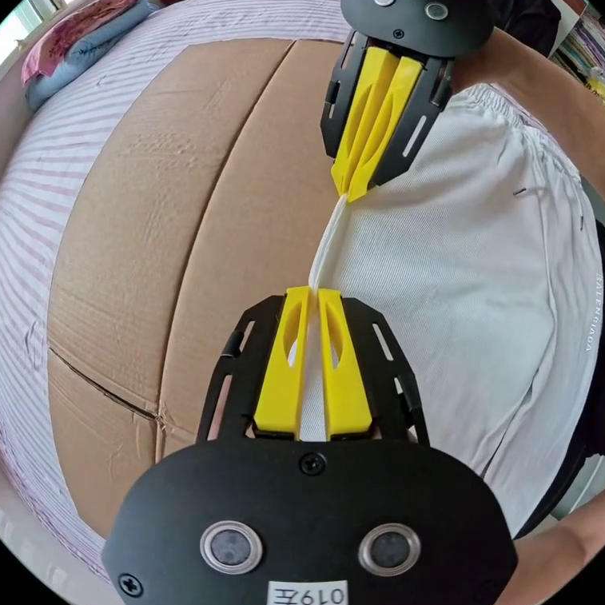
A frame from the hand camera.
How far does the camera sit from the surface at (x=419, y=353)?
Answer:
Roughly 9 in
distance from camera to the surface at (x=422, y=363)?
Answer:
Roughly 9 in
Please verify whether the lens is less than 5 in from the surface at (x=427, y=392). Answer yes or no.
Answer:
No
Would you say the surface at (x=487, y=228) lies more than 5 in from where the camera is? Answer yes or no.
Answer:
Yes
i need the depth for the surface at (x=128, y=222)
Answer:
Roughly 10 in
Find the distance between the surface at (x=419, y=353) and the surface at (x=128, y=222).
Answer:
Roughly 16 in
